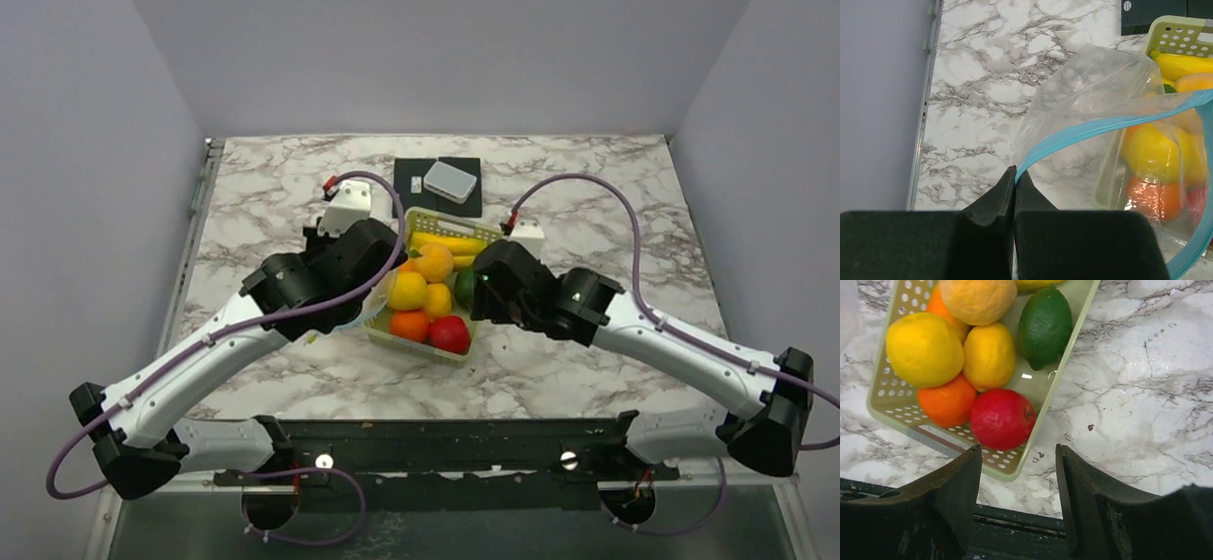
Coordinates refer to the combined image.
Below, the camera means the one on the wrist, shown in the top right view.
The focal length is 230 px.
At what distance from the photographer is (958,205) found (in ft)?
1.532

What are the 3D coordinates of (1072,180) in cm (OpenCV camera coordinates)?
(7.8, 6.6, 40.7)

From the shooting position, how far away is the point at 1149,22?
0.388 meters

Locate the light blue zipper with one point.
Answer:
[1102, 125]

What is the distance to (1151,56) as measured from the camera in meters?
0.376

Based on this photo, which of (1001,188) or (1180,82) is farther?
(1180,82)

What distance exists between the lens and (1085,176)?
0.401 m

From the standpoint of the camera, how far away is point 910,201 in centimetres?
52.5

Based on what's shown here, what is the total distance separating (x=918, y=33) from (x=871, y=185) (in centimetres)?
38.8

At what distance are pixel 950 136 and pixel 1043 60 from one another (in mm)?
258

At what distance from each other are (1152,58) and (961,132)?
385 mm

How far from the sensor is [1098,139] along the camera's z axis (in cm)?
40.5

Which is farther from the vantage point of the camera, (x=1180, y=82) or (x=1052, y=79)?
(x=1052, y=79)

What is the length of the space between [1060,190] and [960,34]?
0.430m

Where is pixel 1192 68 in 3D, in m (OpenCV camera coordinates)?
(0.227, -0.103, 0.313)

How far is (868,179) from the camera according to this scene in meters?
0.460

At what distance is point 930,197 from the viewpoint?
1.611ft

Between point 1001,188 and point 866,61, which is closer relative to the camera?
point 1001,188

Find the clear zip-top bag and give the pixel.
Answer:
(1096, 87)
